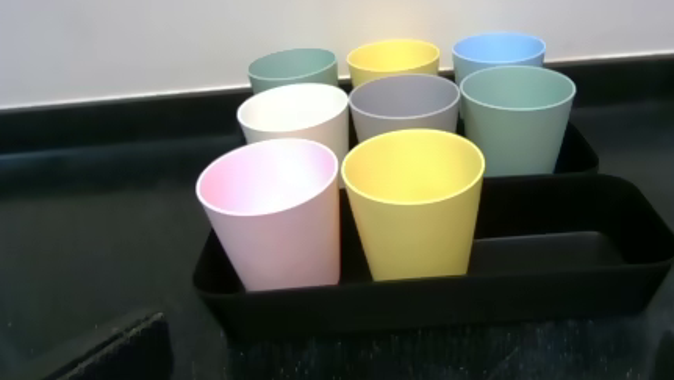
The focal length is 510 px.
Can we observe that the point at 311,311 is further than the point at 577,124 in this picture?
No

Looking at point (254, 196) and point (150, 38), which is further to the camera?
point (150, 38)

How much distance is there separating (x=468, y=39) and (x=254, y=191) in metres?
0.233

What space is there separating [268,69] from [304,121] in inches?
4.29

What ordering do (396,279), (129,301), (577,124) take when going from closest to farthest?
1. (396,279)
2. (129,301)
3. (577,124)

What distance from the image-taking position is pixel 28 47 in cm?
50.7

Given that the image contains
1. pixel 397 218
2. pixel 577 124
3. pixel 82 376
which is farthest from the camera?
pixel 577 124

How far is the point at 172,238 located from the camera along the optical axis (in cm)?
39.4

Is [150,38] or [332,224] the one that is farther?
[150,38]

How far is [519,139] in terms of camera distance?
31.5 centimetres

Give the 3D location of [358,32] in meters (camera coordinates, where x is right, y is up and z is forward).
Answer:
(0.021, 0.145, 0.465)

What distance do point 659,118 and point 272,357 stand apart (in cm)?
40.1

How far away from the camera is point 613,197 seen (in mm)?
301

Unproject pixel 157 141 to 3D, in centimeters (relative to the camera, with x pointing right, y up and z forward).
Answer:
(-18.2, 4.9, 53.7)

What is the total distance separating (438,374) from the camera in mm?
257

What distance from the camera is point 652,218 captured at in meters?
0.272

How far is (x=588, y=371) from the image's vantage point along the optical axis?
0.243 meters

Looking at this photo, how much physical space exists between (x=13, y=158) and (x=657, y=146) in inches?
24.34

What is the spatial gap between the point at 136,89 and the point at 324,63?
7.94 inches

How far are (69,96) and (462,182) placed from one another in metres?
0.432

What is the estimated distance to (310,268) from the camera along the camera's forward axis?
0.902 feet

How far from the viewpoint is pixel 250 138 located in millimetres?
335

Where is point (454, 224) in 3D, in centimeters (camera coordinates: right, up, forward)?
(5.7, -1.7, 24.1)
